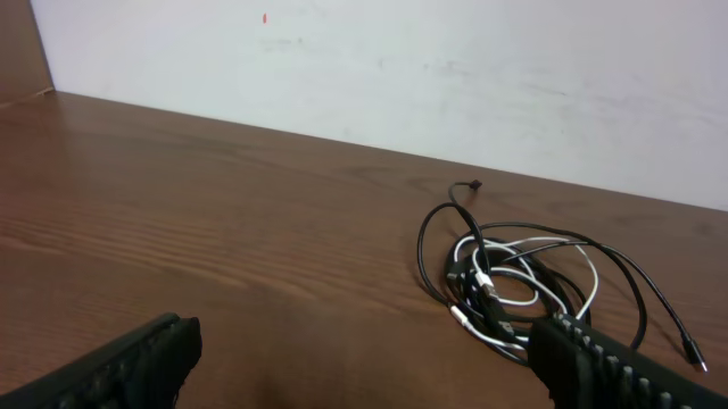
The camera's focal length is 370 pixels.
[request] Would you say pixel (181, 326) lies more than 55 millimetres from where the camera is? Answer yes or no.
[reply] yes
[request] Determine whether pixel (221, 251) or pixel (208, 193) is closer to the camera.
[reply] Should be pixel (221, 251).
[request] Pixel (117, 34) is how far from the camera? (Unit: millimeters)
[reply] That's 560 millimetres.
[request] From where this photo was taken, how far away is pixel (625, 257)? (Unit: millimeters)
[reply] Roughly 438 millimetres.
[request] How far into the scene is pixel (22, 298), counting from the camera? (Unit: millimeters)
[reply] I'd estimate 273 millimetres.
